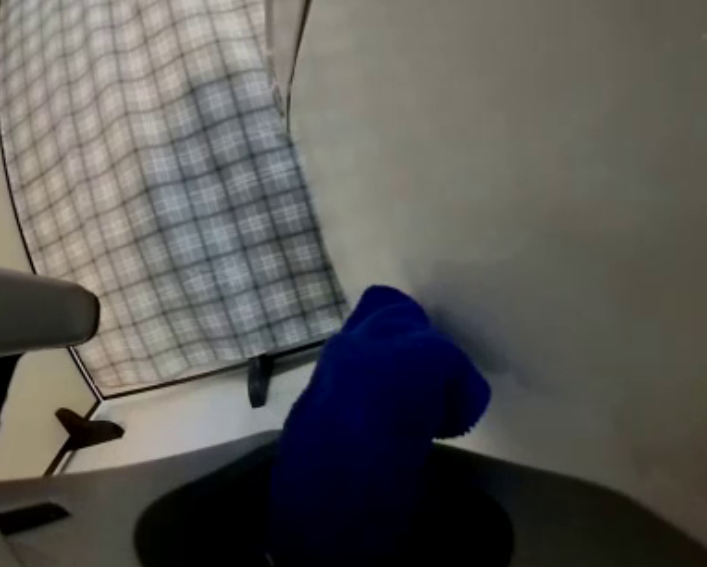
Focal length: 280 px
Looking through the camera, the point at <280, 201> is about 49.4 centimetres away.
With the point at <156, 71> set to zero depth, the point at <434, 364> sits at -30.5 centimetres.
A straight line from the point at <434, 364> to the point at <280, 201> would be 47.7 centimetres long.
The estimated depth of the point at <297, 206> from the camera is 50.0 centimetres.
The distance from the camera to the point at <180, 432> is 42.4 centimetres.
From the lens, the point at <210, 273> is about 48.8 centimetres away.
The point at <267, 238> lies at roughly 51.3 centimetres from the camera.
